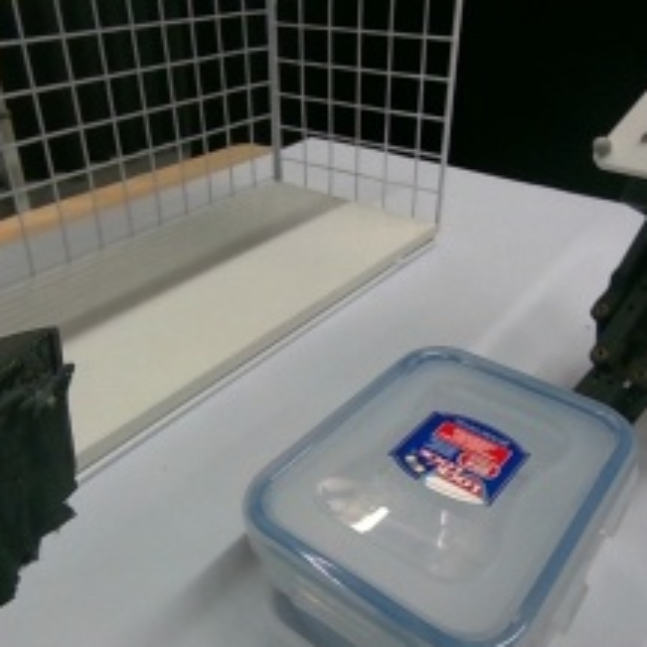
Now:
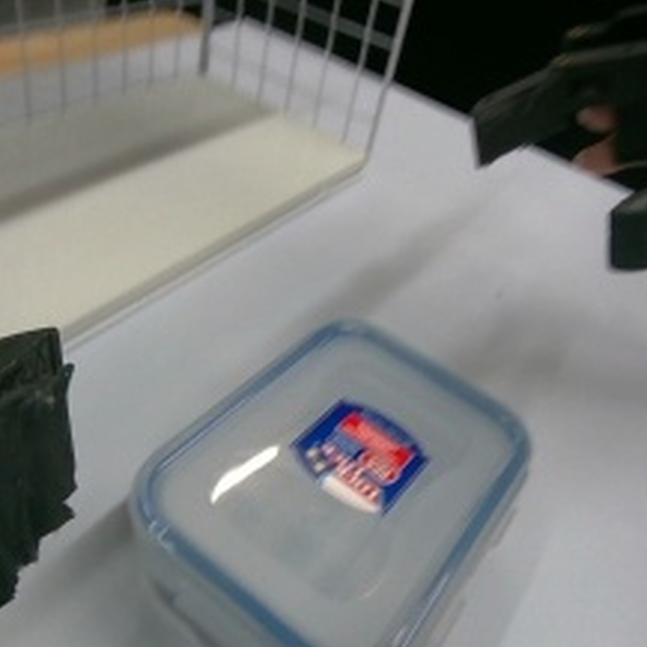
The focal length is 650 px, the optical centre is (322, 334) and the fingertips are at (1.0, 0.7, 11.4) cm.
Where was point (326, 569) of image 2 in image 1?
[437, 556]
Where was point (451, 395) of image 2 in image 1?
[543, 398]
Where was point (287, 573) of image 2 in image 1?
[399, 562]
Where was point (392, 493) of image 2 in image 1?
[495, 486]
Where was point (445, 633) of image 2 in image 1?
[570, 617]
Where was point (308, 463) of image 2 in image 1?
[409, 466]
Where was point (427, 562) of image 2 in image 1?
[540, 545]
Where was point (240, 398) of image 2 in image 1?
[336, 420]
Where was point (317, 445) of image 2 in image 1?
[415, 451]
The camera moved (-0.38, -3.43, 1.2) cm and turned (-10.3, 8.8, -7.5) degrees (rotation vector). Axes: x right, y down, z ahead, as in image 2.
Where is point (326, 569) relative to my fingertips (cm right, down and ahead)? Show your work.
In image 1: (437, 556)
Lens distortion: small
Without the rotation = (437, 556) rotated by (10.3, -8.8, 7.5) degrees = (312, 436)
Disparity in y = 436 - 569 = -133 px
Pixels from centre = 436 - 334 = 102 px
Depth = (focal length * move down - pixels from centre * move ahead) / disparity = (650 * (-3.43) - 102 * 1.2) / (-133) = (-2229.5 - 122.4) / (-133) = -2351.9 / (-133) = 17.7 cm
Right of the camera = (x - centre x) * depth / focal length = (326 - 322) * 17.7 / 650 = 0.1 cm
Down from the camera = (y - centre y) * depth / focal length = (569 - 334) * 17.7 / 650 = 6.4 cm
Offset = (right, down, depth) - fingertips = (0.1, 6.4, 17.7) - (1.0, 0.7, 11.4) = (-0.9, 5.7, 6.3) cm
Would the fingertips close on that exact spot? no
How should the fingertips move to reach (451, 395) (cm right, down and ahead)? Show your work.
In image 1: (543, 398)
Lens distortion: small
Without the rotation = (543, 398) rotated by (10.3, -8.8, 7.5) degrees = (433, 301)
Disparity in y = 301 - 395 = -94 px
Pixels from centre = 301 - 334 = -33 px
Depth = (focal length * move down - pixels from centre * move ahead) / disparity = (650 * (-3.43) - (-33) * 1.2) / (-94) = (-2229.5 - (-39.6)) / (-94) = -2189.9 / (-94) = 23.3 cm
Right of the camera = (x - centre x) * depth / focal length = (451 - 322) * 23.3 / 650 = 4.6 cm
Down from the camera = (y - centre y) * depth / focal length = (395 - 334) * 23.3 / 650 = 2.2 cm
Offset = (right, down, depth) - fingertips = (4.6, 2.2, 23.3) - (1.0, 0.7, 11.4) = (3.6, 1.5, 11.9) cm
Would the fingertips close on that exact spot? no
